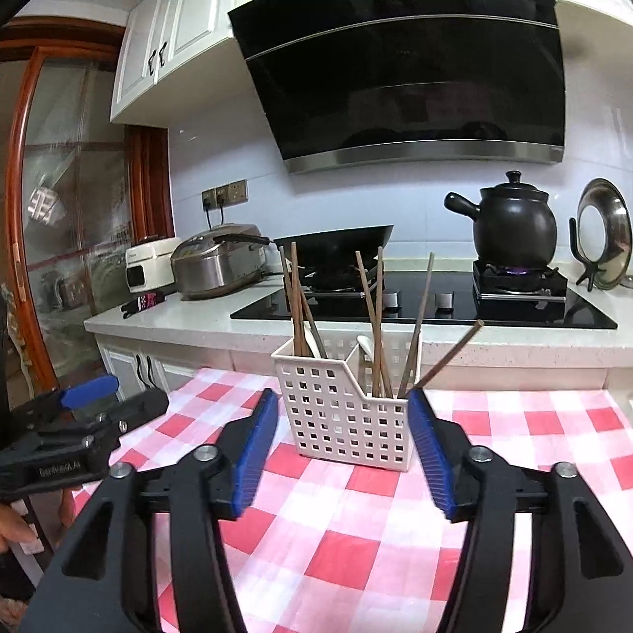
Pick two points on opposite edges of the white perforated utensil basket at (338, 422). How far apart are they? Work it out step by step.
Physical size ≈ 16.9 cm
Edges: (326, 331), (362, 464)
Apparent size = √((362 − 326)² + (464 − 331)²) = 138 px
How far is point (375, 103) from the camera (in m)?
0.681
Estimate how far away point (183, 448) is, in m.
0.372
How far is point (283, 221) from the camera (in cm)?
108.9
